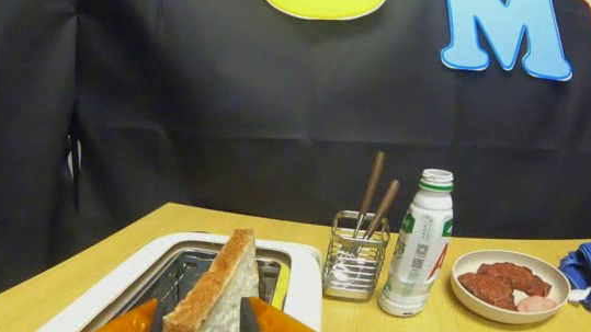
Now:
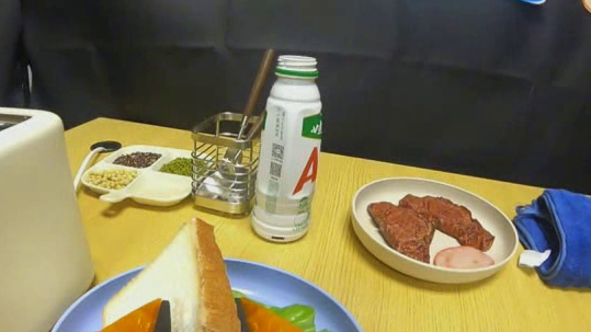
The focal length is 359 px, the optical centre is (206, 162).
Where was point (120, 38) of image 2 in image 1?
[194, 121]
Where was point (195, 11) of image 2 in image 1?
[277, 98]
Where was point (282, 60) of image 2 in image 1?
[428, 173]
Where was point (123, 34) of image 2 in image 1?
[198, 117]
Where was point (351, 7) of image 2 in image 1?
[419, 97]
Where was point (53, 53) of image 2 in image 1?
[114, 132]
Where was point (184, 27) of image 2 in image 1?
[265, 114]
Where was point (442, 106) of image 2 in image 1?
[490, 181]
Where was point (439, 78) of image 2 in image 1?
[488, 157]
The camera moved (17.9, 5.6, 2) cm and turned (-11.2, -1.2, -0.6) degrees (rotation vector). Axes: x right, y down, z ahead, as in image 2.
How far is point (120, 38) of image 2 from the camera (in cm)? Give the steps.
Match in image 1: (194, 121)
Lens distortion: too large to triangulate
Depth: about 71.8 cm
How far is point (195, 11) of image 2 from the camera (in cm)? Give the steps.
Match in image 1: (277, 98)
Lens distortion: too large to triangulate
Depth: about 63.7 cm
